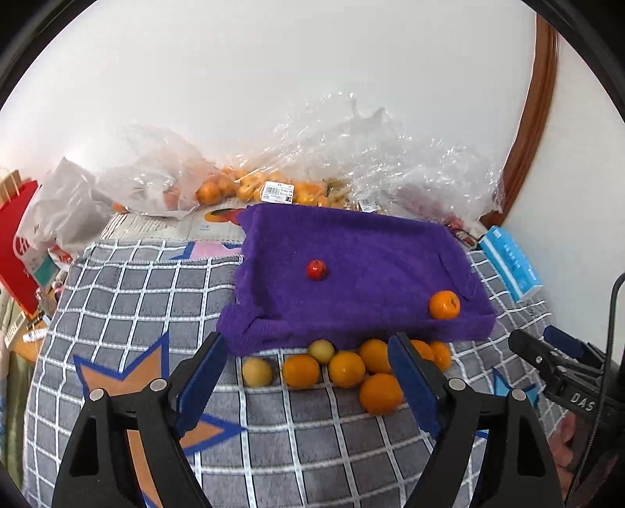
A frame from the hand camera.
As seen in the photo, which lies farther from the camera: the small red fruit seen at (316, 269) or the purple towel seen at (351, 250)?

the purple towel

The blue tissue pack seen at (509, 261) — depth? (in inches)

It's roughly 13.5 in from the lens.

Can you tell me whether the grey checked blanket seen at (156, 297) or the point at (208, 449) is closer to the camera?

I'd say the point at (208, 449).

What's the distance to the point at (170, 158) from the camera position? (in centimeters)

Its depth is about 25.5 cm.

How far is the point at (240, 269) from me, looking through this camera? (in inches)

It's 10.1 in away.

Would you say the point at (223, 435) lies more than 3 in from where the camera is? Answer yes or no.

Yes.

